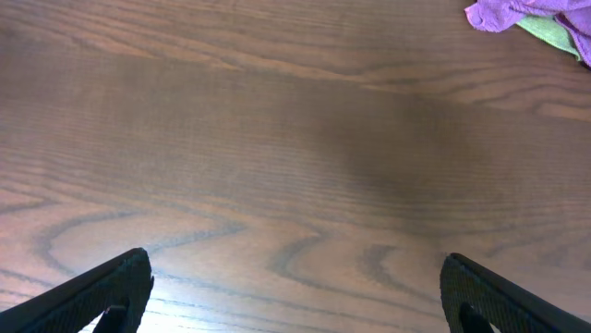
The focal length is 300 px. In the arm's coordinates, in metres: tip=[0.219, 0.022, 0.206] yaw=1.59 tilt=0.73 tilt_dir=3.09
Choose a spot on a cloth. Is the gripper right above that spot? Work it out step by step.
Cloth: pixel (493, 14)
Spot straight below the gripper: (280, 262)
Offset right in the image ≈ 0.265 m
Offset up in the image ≈ 0.302 m
Image right, in the arm's axes = (cos(yaw), sin(yaw)) = (cos(1.59), sin(1.59)) = (-0.019, 1.000)
Image up, in the arm's axes = (-sin(yaw), cos(yaw)) = (-1.000, -0.019)
Move = offset right * image right + offset up * image up = 0.265 * (-0.019, 1.000) + 0.302 * (-1.000, -0.019) = (-0.307, 0.259) m
Target = tip + move = (0.219, 0.022) + (-0.307, 0.259) = (-0.088, 0.281) m
Distance to move = sqrt((-0.307)^2 + 0.259^2) = 0.402 m
Lined up (within 0.02 m)? 0.402 >= 0.02, so no
